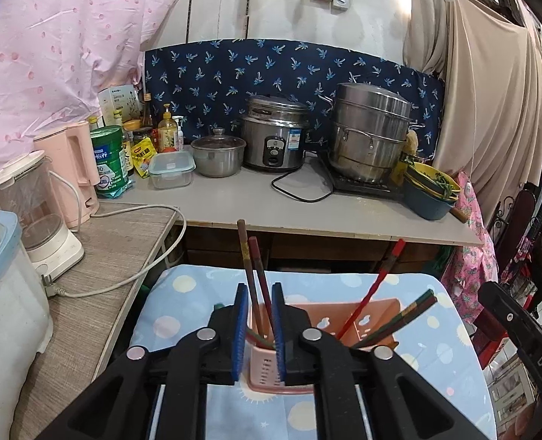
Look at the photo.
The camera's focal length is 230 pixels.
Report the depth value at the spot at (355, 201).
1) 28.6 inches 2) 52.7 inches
1) 28.6 inches
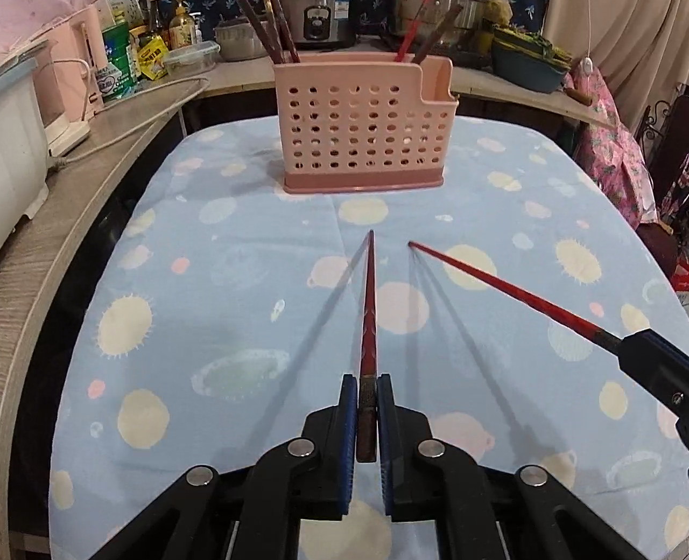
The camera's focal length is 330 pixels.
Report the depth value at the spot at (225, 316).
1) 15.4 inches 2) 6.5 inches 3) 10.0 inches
3) 10.0 inches
